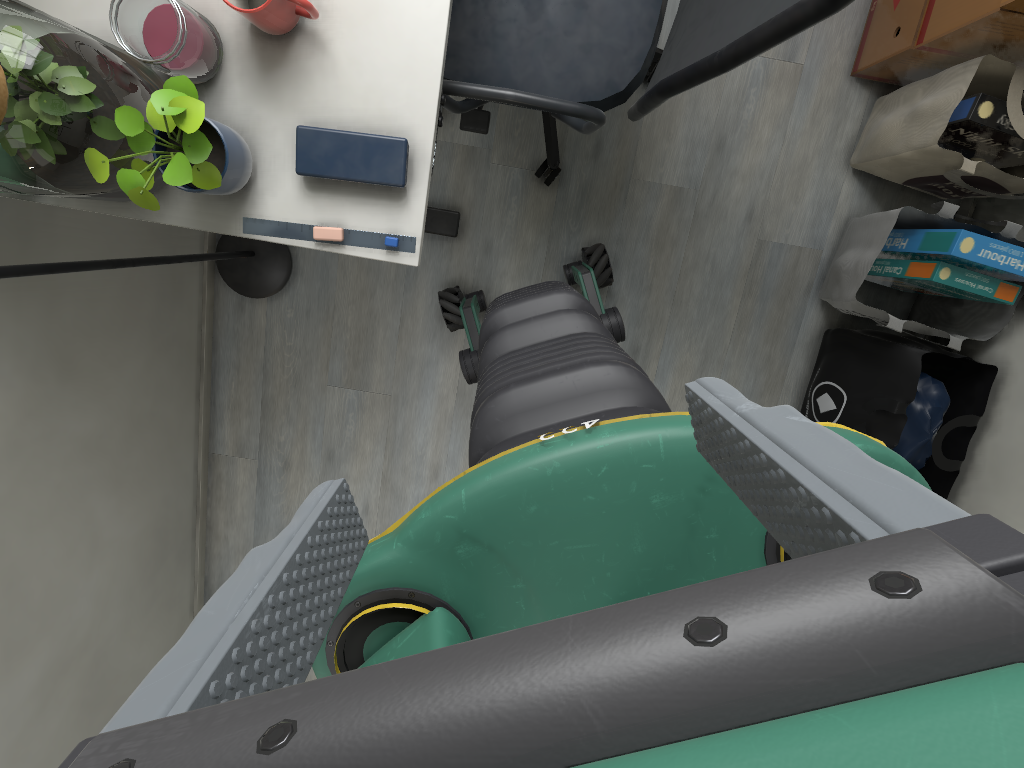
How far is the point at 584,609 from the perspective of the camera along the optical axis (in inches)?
19.68

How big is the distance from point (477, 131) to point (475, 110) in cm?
3.9

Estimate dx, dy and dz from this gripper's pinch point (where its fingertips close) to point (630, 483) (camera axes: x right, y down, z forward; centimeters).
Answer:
(9.5, 5.6, 28.8)

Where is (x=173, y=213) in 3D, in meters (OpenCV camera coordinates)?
(-0.506, -0.255, 0.856)

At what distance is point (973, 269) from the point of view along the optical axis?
131.8cm

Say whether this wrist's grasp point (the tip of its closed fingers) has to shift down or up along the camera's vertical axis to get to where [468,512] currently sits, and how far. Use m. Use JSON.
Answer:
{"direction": "down", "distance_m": 0.082}

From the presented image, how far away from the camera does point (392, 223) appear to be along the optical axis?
2.821ft

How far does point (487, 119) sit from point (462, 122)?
5.1 centimetres

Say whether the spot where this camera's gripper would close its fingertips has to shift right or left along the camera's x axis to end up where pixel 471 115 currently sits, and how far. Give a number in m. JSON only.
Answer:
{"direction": "left", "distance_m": 0.085}

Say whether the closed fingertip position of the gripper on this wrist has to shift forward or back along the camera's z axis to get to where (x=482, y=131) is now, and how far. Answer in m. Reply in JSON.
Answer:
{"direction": "forward", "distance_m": 0.986}

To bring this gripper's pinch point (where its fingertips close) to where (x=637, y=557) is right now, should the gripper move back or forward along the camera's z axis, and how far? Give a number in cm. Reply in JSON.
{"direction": "forward", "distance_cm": 30.4}

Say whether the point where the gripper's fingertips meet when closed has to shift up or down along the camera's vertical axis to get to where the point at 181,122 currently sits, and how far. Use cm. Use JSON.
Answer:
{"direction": "up", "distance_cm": 33.2}

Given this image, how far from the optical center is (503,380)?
2.766 feet

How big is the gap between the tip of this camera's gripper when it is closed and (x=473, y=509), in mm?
309

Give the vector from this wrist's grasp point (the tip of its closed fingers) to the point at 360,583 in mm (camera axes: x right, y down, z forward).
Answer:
(-133, 146, 309)

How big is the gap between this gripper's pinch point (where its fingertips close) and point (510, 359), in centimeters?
78.4

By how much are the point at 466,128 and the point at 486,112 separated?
0.167ft

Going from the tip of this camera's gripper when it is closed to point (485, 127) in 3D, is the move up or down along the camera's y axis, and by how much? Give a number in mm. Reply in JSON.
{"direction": "up", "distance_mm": 549}

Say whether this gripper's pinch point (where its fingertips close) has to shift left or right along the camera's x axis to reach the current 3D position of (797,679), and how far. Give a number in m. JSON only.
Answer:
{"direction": "right", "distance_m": 0.024}

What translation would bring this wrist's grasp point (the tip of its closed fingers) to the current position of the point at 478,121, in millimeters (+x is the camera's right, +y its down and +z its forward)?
(-71, -560, 981)
